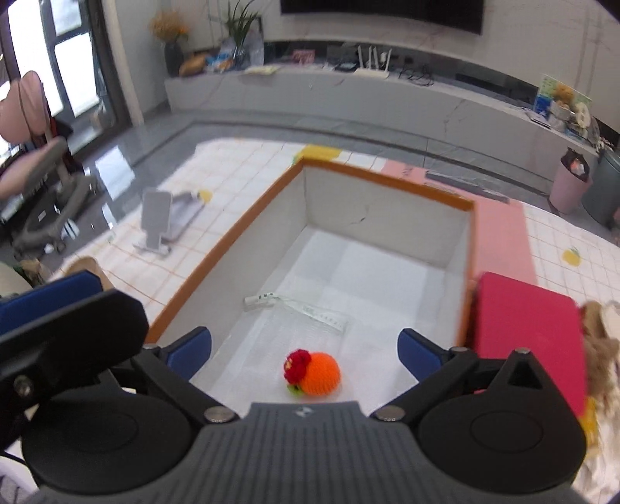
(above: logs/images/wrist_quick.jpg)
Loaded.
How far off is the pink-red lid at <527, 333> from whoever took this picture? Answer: Around 172 mm
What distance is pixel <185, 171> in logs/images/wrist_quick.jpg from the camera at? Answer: Around 543 mm
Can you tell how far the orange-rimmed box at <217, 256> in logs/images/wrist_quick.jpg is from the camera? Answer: Around 246 mm
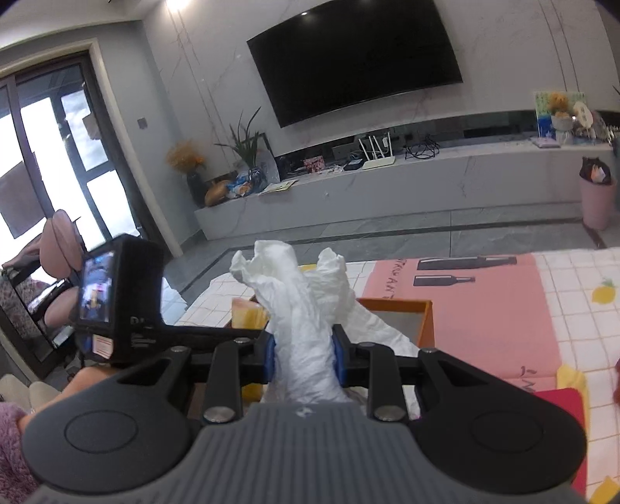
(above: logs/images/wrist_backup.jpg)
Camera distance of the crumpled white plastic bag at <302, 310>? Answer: Around 115 mm
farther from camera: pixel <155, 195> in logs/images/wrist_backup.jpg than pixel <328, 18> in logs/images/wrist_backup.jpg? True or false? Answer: True
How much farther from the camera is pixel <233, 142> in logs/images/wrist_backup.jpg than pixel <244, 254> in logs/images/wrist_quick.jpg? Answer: 1815 mm
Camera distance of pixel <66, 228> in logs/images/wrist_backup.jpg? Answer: Around 1222 mm
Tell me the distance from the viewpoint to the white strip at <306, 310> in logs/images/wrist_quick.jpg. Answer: Around 323 mm
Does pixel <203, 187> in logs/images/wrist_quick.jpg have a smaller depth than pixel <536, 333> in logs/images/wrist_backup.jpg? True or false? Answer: False
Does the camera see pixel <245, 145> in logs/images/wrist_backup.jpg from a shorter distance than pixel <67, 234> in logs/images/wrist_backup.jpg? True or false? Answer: False
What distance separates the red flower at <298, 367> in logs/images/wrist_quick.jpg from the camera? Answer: Around 246 mm
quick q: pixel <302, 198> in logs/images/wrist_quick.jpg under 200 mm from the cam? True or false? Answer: False
